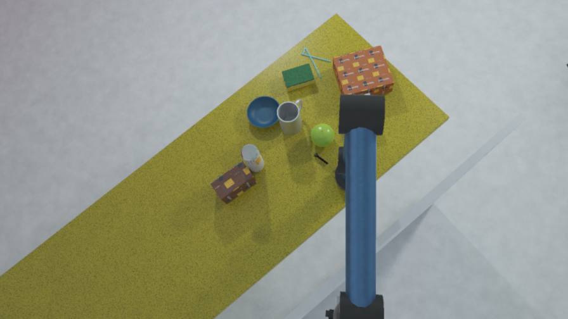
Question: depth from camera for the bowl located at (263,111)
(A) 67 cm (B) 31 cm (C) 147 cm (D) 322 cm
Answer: C

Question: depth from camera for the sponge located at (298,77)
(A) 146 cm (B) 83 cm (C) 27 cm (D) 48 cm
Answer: A

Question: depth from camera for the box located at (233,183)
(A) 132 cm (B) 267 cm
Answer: A

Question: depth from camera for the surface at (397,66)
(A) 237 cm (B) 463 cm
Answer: A

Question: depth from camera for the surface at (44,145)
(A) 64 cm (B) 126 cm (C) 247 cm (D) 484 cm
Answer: C

